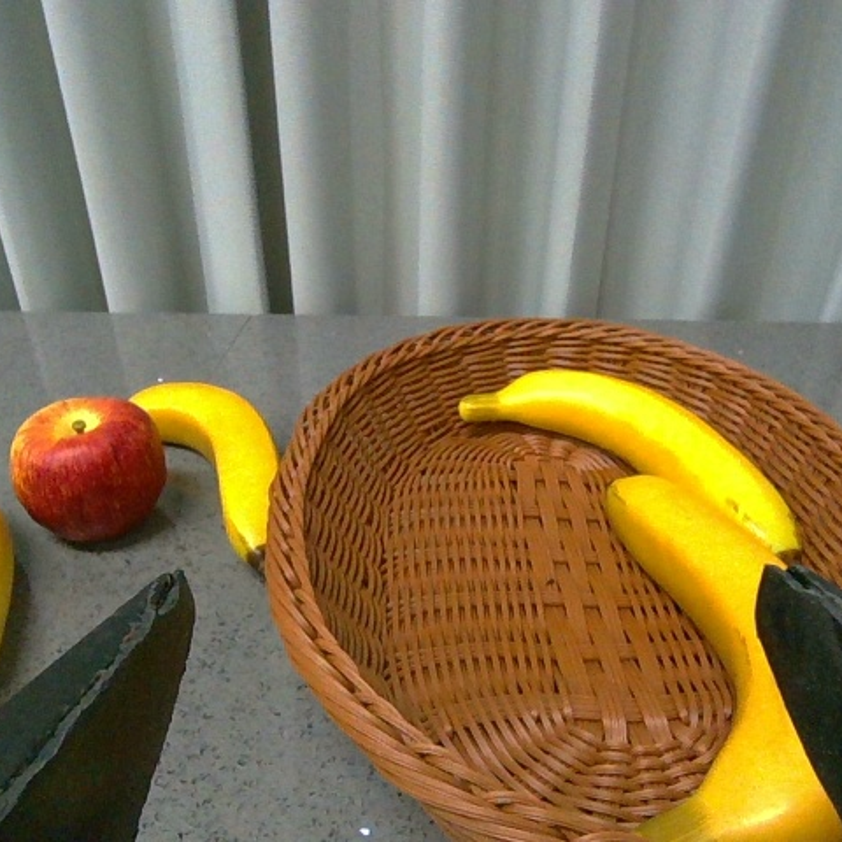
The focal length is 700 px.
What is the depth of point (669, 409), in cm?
37.3
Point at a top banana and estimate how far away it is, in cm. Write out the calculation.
Pixel: (613, 413)
Edge pixels: (510, 384), (782, 500)
Size in the image = √((782 - 510)² + (500 - 384)²) = 296 px
Physical size ≈ 15.8 cm
Depth = focal length · physical size / size in the image = 700 · 15.8 / 296 = 37.4 cm
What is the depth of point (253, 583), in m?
0.33
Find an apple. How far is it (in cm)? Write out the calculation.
Pixel: (86, 455)
Edge pixels: (87, 397), (87, 541)
Size in the image = 541 - 397 = 144 px
Physical size ≈ 7.3 cm
Depth = focal length · physical size / size in the image = 700 · 7.3 / 144 = 35.5 cm
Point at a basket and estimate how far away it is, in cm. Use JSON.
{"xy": [463, 613], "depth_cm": 30.0}
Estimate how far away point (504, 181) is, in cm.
62.2
